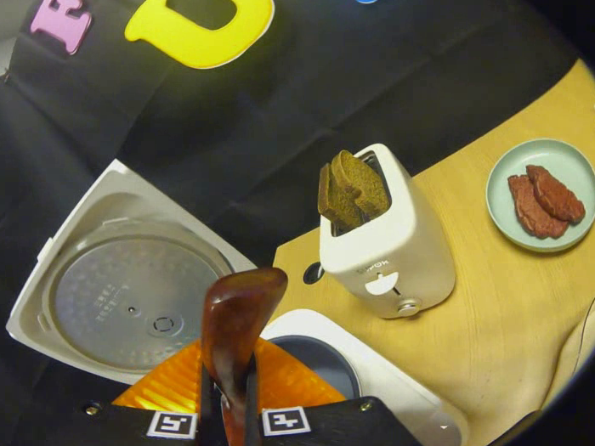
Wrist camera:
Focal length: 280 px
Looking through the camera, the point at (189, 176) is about 678 millimeters away.
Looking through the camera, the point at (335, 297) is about 468 millimeters away.
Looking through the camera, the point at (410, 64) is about 407 millimeters away.
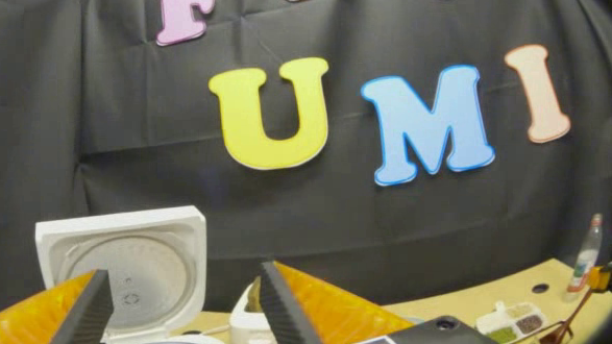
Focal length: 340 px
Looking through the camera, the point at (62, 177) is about 917 millimeters away.
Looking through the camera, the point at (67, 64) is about 972 millimeters away.
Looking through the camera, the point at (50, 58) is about 877 millimeters away.
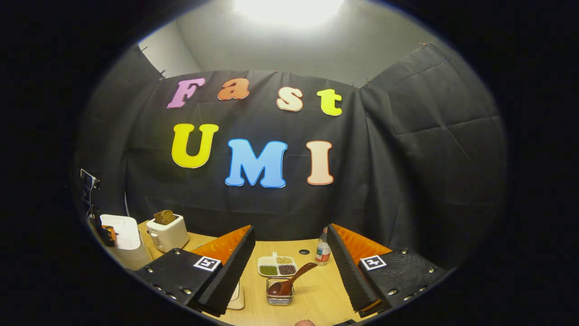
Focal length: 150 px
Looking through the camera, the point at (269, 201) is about 782 millimeters away.
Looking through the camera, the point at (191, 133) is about 728 millimeters away.
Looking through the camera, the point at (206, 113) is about 766 millimeters away.
